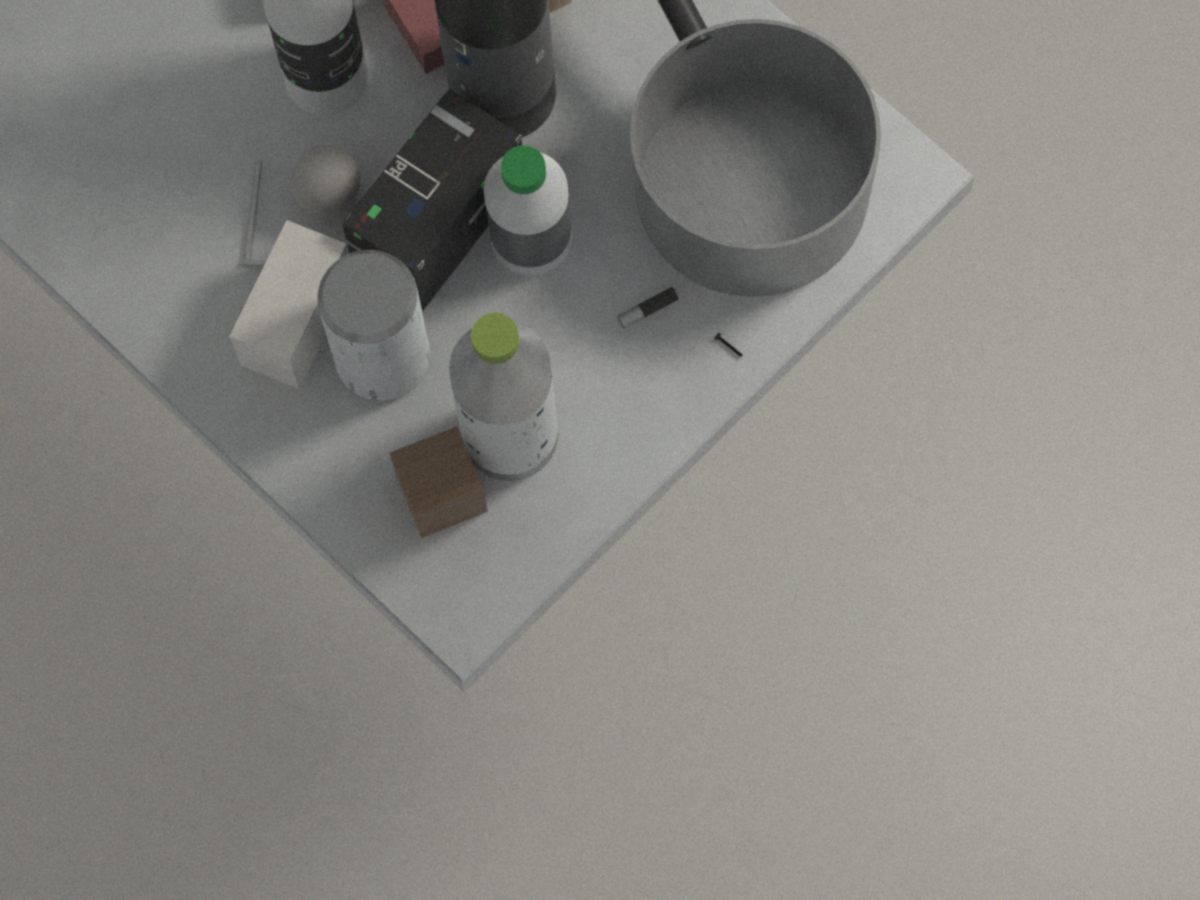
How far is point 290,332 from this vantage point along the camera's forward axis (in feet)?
7.13

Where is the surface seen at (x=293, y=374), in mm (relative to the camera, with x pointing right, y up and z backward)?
(-210, 52, -2196)

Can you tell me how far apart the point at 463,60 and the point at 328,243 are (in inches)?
6.15

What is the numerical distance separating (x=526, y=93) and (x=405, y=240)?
13.8 centimetres

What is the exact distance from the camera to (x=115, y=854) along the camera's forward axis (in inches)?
114.83

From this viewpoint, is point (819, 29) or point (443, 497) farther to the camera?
point (819, 29)

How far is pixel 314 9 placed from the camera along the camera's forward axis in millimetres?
2144

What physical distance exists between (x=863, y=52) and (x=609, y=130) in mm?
923

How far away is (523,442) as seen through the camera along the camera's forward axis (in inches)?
83.76

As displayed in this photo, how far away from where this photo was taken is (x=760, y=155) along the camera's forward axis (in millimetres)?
2266

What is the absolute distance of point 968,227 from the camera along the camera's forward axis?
3.09m

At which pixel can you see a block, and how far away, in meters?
(286, 306), 2.181 meters

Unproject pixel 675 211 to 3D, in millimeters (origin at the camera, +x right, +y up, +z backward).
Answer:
(53, 168, -2254)

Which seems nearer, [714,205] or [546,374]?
[546,374]

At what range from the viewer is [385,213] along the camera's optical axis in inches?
85.92

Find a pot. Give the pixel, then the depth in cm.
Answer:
(752, 153), 226.7 cm

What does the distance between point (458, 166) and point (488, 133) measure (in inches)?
1.25

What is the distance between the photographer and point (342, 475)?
2202mm

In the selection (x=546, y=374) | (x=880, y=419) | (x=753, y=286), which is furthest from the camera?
(x=880, y=419)
